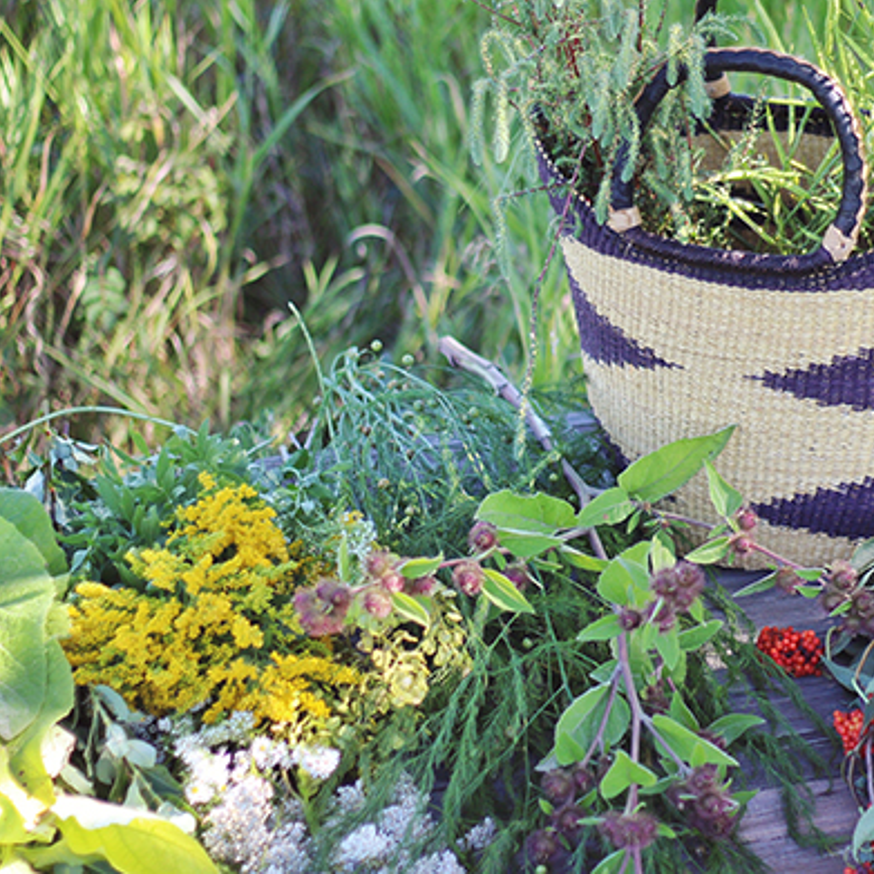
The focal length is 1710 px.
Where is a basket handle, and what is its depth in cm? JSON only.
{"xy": [783, 72], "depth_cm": 106.8}
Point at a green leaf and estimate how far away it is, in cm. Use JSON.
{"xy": [671, 466], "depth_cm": 111.8}
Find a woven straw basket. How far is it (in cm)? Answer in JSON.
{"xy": [803, 338], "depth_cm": 111.4}
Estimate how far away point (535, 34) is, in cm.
111.7
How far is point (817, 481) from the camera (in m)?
1.18
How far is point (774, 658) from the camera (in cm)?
116.2
